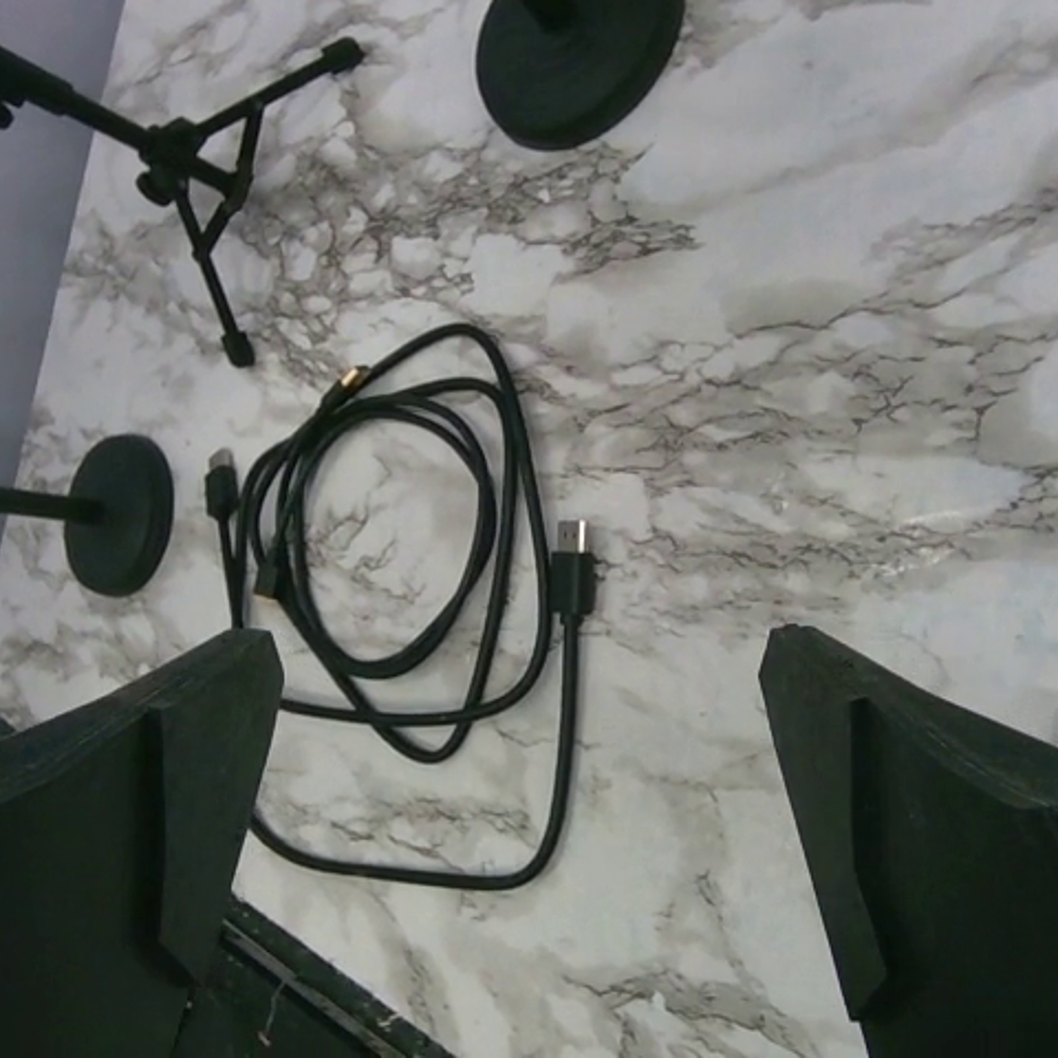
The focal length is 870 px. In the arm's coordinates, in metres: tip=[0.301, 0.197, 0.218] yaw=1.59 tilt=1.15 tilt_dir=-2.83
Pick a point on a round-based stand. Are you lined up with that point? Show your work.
Round-based stand: at (565, 67)
Spot straight below the gripper: (846, 672)
Gap right in the image ~ -0.098 m
Gap up in the image ~ 0.279 m
Image right, in the arm's axes = (cos(yaw), sin(yaw)) = (cos(1.59), sin(1.59)) = (-0.019, 1.000)
Image up, in the arm's axes = (-sin(yaw), cos(yaw)) = (-1.000, -0.019)
Move = gap right * image right + gap up * image up = -0.098 * (-0.019, 1.000) + 0.279 * (-1.000, -0.019) = (-0.277, -0.103) m
New position = tip + move = (0.301, 0.197) + (-0.277, -0.103) = (0.024, 0.094) m
Length of the move = sqrt((-0.277)**2 + (-0.103)**2) = 0.296 m
Lined up (within 0.02 m)? 0.296 >= 0.02, so no
